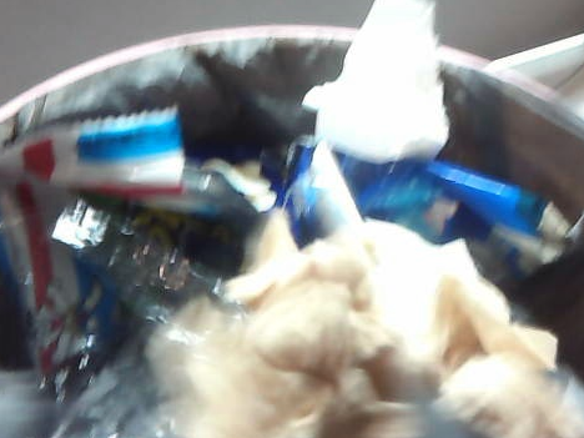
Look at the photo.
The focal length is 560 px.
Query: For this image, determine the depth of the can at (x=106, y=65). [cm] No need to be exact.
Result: Approximately 23 centimetres
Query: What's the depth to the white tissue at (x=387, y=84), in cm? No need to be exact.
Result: Approximately 23 centimetres
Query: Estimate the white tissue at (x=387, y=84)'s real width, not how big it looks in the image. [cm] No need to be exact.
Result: Approximately 5 centimetres
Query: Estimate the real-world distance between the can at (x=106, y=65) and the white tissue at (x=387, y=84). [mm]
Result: Approximately 115 millimetres
